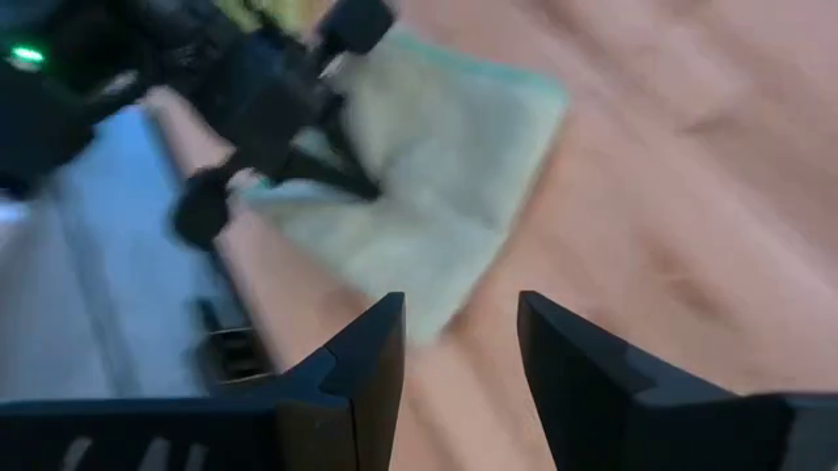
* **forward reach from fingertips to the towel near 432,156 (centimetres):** 20.8
